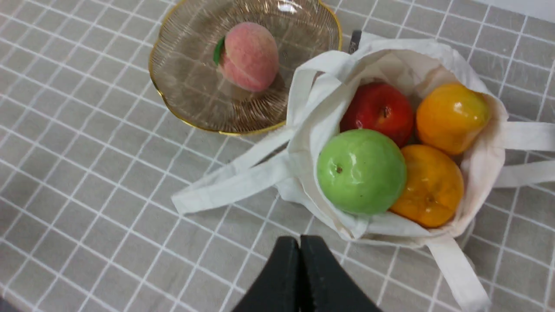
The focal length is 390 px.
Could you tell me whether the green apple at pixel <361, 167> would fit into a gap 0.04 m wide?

no

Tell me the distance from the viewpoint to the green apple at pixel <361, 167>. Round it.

about 33 cm

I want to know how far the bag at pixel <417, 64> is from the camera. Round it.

about 38 cm

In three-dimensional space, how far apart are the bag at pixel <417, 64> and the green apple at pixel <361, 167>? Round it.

about 13 cm

